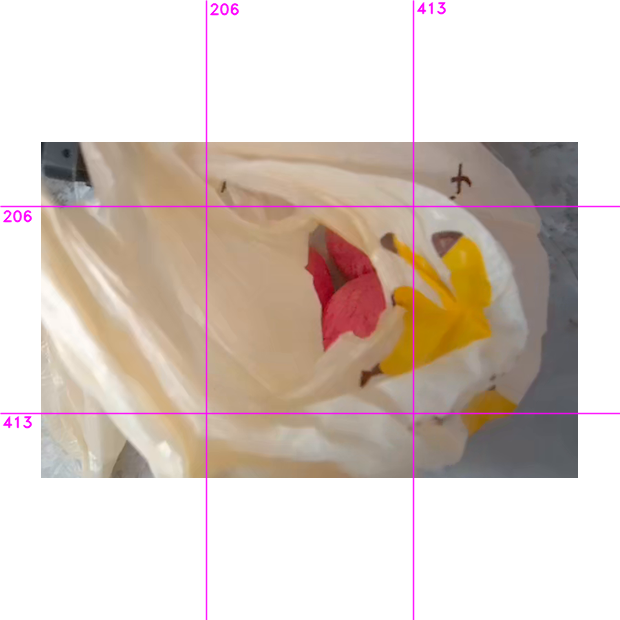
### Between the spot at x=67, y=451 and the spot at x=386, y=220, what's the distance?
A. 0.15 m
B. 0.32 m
B

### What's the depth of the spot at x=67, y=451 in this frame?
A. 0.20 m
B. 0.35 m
B

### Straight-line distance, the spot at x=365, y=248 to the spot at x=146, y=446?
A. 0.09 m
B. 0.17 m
A

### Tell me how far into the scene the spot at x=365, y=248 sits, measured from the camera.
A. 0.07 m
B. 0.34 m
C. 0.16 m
C

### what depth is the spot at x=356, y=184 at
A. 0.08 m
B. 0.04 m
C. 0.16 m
C

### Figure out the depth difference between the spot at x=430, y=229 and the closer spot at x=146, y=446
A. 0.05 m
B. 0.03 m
A

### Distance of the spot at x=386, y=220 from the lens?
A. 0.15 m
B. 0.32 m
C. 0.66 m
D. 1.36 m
A

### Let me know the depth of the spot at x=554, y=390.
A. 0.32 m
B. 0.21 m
A

